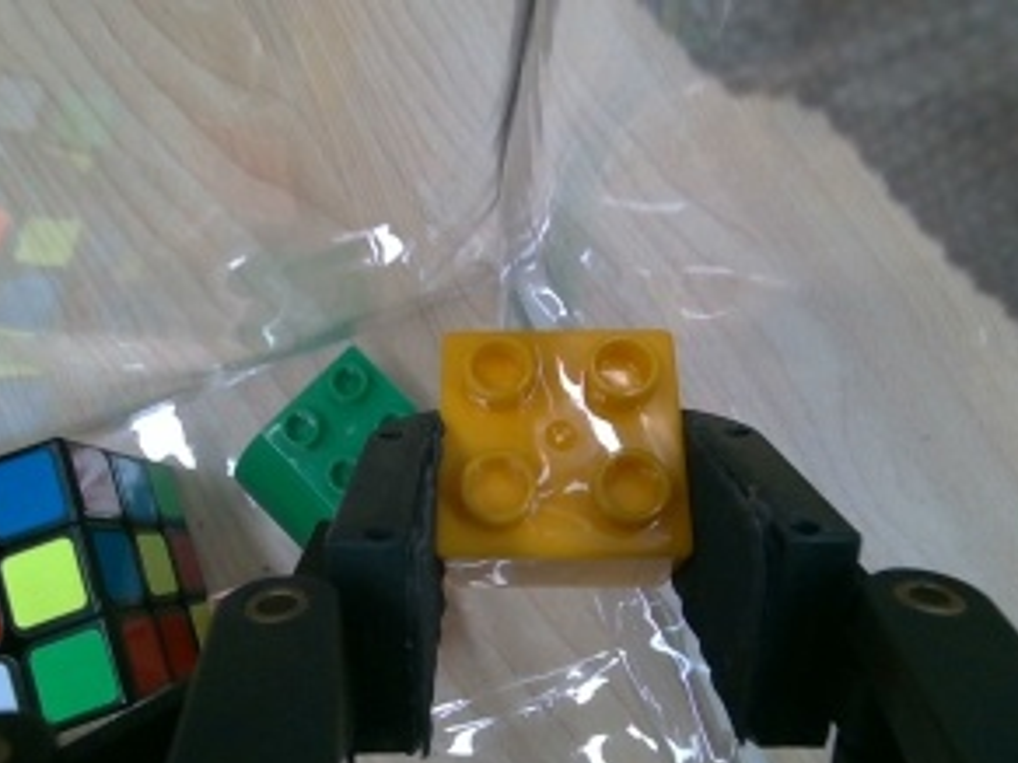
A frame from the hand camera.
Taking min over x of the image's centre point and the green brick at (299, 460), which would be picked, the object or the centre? the object
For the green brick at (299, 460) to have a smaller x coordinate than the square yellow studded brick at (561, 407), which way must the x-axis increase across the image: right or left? right
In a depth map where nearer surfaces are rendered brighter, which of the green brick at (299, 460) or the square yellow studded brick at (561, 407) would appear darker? the green brick
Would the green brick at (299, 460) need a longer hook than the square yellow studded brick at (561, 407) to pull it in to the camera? yes
